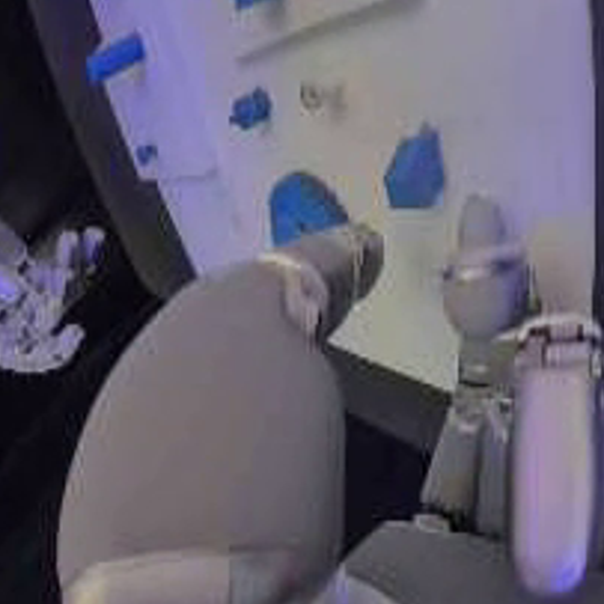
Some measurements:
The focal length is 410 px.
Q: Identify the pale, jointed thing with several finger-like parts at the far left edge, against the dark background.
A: It looks like a robotic hand.
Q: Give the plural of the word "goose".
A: Geese
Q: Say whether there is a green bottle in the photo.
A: No, there isn't.
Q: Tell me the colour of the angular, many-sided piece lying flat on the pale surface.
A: The angular piece is blue.
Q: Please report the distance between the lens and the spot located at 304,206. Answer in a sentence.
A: The depth is 0.197 m.
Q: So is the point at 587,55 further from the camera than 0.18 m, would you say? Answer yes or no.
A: No
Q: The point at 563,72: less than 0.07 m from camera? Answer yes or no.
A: No
